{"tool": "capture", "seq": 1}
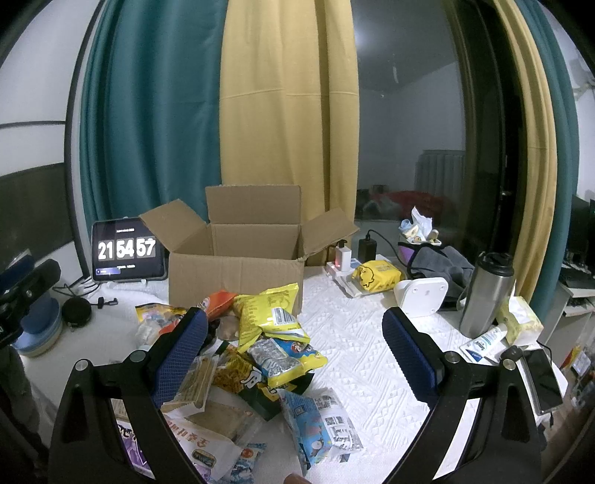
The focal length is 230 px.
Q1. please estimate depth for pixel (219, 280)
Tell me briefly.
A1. 40.5 cm or so.

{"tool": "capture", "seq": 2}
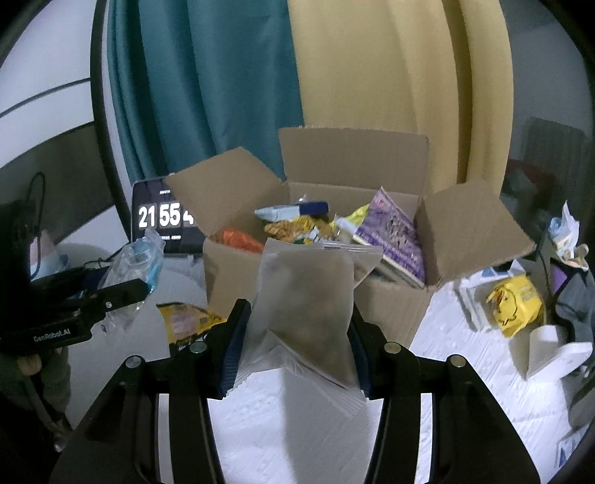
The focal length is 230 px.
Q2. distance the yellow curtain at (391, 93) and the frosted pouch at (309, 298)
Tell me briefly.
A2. 32.5 cm

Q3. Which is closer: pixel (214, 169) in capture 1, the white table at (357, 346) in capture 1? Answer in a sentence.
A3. The white table at (357, 346) in capture 1 is in front.

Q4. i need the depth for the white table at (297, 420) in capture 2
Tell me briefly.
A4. Approximately 19.3 cm.

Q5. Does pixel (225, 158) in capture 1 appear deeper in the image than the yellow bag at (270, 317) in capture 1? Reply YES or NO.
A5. YES

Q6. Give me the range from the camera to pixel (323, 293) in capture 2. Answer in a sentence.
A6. That's 9.4 cm.

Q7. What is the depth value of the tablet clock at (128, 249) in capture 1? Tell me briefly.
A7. Roughly 51.1 cm.

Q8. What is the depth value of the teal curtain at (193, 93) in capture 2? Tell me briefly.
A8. Looks like 38.0 cm.

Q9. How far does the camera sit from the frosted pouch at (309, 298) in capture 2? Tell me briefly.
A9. Maybe 9.5 cm.

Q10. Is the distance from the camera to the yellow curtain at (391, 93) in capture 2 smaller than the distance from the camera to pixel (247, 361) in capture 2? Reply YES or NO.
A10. NO

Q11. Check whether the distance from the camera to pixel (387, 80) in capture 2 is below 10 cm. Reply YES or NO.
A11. NO

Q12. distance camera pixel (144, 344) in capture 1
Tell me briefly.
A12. Around 31.3 cm.

